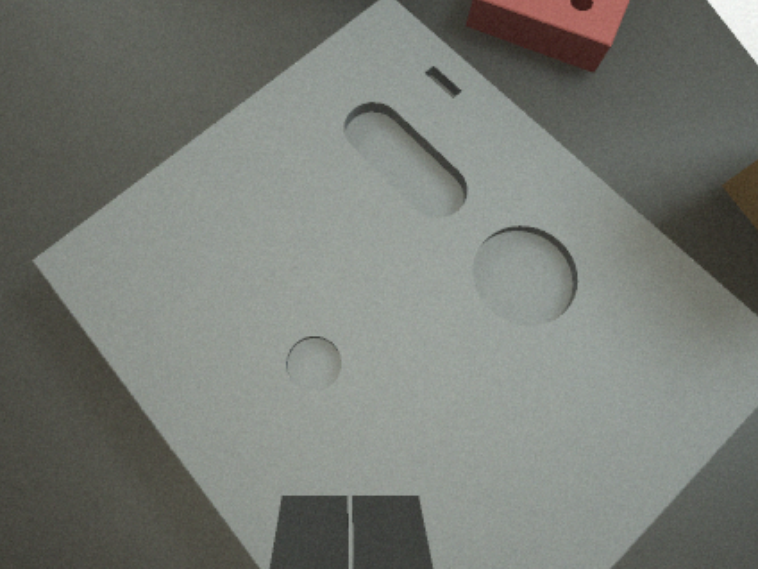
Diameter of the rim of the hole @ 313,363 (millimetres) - 16 millimetres
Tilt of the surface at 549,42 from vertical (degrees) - 0°
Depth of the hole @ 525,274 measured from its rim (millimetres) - 4 millimetres
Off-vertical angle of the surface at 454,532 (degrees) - 90°
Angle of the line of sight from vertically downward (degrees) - 15°
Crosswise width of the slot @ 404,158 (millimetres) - 19 millimetres
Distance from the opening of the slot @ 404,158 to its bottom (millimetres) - 6 millimetres
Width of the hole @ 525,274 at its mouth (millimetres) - 31 millimetres
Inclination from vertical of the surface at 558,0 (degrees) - 90°
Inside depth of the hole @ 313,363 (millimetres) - 3 millimetres
